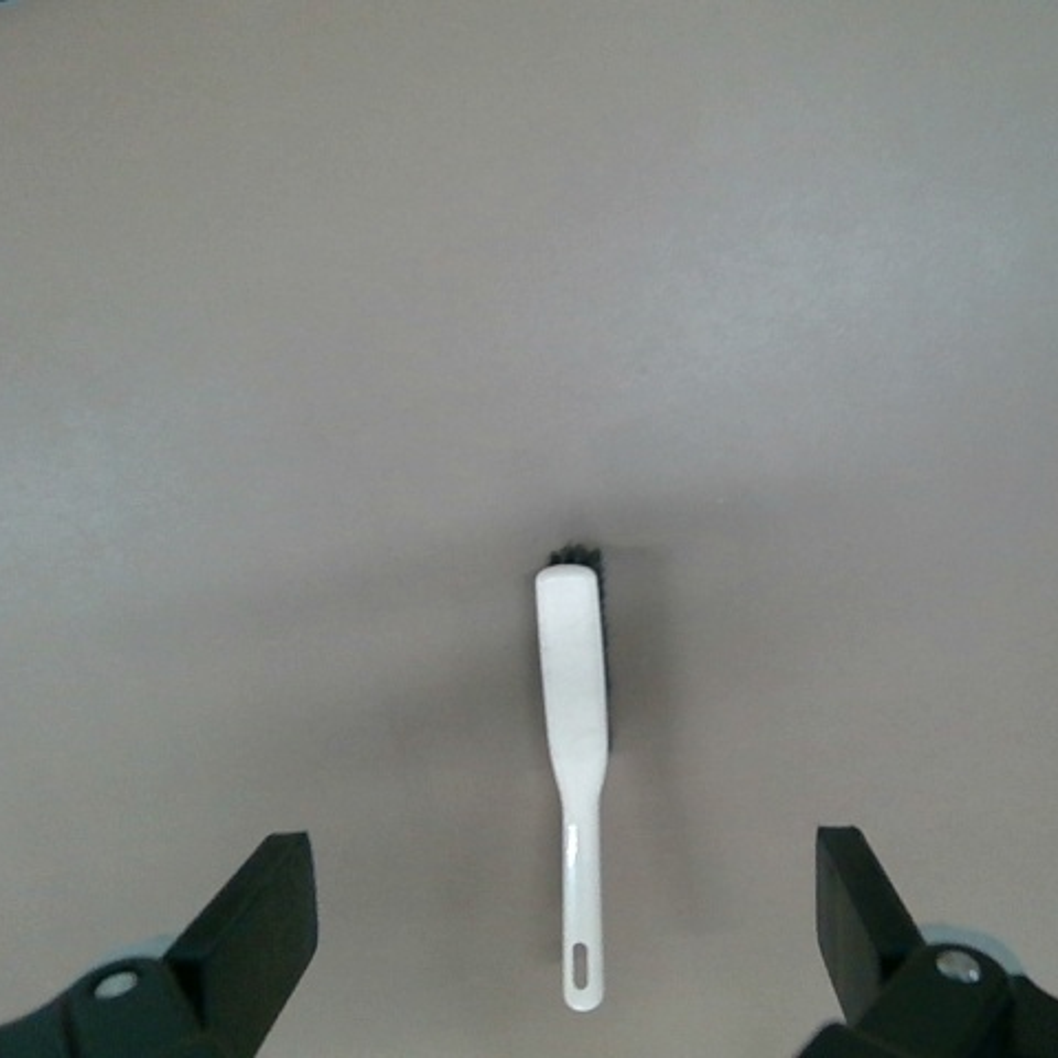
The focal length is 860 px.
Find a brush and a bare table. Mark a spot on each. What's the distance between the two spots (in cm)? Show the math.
Brush: at (571, 730), depth: about 53.4 cm
Bare table: at (968, 395), depth: about 53.6 cm
Gap across the image: about 32.7 cm
Depth gap = 53.6 - 53.4 = 0.2 cm
Distance = sqrt(gap across the image^2 + depth gap^2) = sqrt(32.7^2 + 0.2^2) = 32.7 cm
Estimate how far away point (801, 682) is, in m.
0.573
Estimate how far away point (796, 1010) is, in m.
0.611
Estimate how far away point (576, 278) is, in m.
0.539
